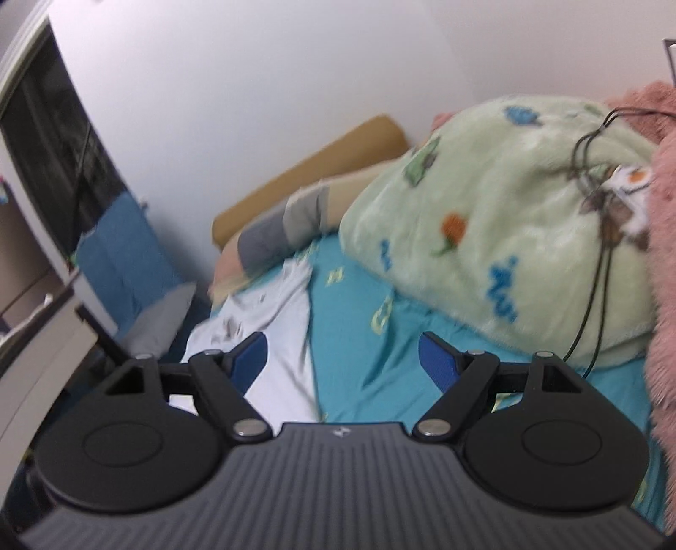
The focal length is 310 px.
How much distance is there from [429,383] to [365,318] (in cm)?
18.0

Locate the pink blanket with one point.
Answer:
(663, 254)

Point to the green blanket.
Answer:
[499,220]

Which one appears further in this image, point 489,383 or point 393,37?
point 393,37

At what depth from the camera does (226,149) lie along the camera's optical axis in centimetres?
118.2

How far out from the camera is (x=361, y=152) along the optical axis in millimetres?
1086

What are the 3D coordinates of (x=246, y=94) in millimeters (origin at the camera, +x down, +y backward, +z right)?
(-673, -1087, -389)

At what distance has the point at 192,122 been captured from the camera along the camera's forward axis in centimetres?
112.1

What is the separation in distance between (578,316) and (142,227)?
1.38m

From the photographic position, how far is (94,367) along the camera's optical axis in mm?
1106

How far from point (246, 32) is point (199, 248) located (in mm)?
983

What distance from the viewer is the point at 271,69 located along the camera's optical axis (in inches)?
41.27

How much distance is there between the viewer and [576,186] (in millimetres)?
265

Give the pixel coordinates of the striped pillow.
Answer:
(279, 229)

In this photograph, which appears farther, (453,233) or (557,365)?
(453,233)

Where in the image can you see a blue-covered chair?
[114, 262]

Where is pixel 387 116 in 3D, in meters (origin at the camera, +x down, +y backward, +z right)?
(-0.563, -1.118, 0.170)

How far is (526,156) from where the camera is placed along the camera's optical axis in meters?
0.30

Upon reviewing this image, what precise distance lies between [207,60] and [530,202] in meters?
1.29

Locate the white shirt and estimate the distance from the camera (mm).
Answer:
(275, 334), 555 mm

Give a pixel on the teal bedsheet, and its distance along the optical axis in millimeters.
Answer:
[359,330], 489 millimeters

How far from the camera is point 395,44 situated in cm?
101.2

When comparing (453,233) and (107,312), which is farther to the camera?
(107,312)
